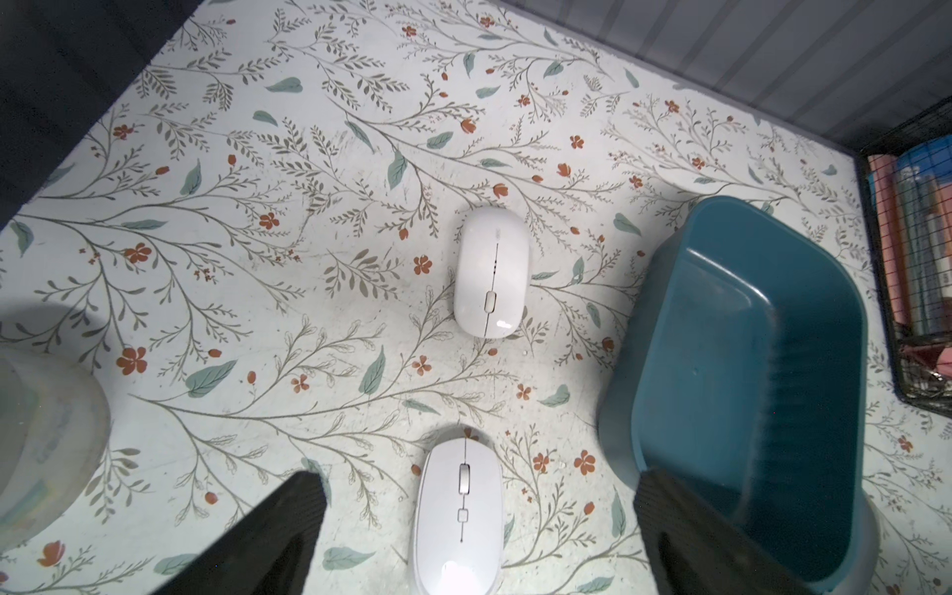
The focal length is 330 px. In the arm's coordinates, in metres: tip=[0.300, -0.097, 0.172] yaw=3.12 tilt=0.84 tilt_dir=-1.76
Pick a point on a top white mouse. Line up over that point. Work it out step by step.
Top white mouse: pixel (494, 244)
Going straight down, the gripper lands at: (436, 453)
Gap right in the picture: about 0.039 m
Gap up in the picture: about 0.144 m
Picture right, in the arm's axes = (cos(yaw), sin(yaw)) = (cos(3.12), sin(3.12)) = (-1.000, 0.022)
Picture up, in the arm's axes = (-sin(yaw), cos(yaw)) = (-0.022, -1.000)
Move = gap right * picture right + gap up * picture up = 0.039 * (-1.000, 0.022) + 0.144 * (-0.022, -1.000) = (-0.042, -0.143) m
Target = tip + move = (0.300, -0.097) + (-0.042, -0.143) = (0.258, -0.240) m
Distance to move = sqrt((-0.042)^2 + (-0.143)^2) = 0.149 m
Already lined up (within 0.02 m)? 0.149 >= 0.02, so no
